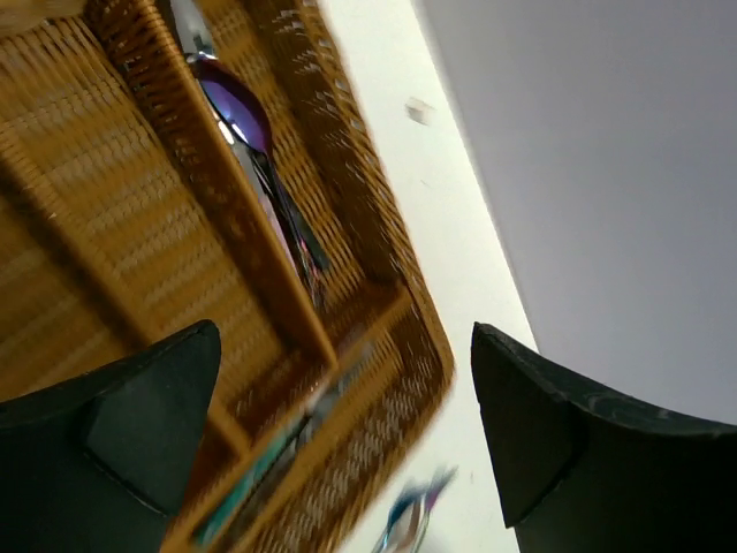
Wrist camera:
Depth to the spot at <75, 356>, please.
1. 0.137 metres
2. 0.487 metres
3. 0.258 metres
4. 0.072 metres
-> 3.
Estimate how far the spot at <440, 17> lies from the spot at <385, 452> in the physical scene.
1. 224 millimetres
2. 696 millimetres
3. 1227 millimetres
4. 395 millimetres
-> 4.
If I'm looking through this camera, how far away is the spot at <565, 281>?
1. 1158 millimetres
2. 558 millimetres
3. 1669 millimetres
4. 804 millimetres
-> 2.
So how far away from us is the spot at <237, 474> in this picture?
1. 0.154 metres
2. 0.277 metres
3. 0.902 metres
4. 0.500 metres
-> 2.
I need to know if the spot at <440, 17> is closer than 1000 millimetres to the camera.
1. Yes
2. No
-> 1.
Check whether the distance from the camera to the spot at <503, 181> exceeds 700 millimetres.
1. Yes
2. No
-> 2.
